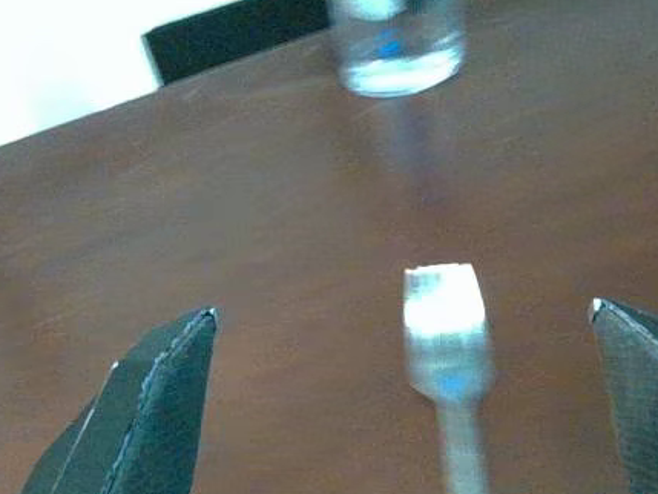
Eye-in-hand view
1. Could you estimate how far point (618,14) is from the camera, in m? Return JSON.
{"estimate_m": 0.419}
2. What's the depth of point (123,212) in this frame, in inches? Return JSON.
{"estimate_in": 14.0}
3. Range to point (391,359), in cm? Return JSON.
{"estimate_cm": 22.8}
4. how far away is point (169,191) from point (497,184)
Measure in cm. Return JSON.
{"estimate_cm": 18.3}
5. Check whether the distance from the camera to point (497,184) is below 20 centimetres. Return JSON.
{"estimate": false}
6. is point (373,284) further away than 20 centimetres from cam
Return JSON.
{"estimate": true}
